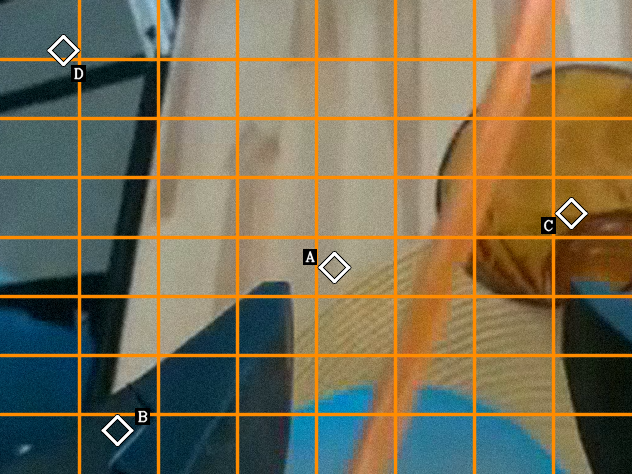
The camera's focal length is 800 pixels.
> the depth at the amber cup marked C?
about 0.338 metres
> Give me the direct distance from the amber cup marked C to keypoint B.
about 0.298 metres
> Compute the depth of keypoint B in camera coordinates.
about 0.068 metres
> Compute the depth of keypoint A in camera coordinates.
about 0.428 metres
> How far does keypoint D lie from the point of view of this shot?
about 2.073 metres
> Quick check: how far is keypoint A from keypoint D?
about 1.838 metres
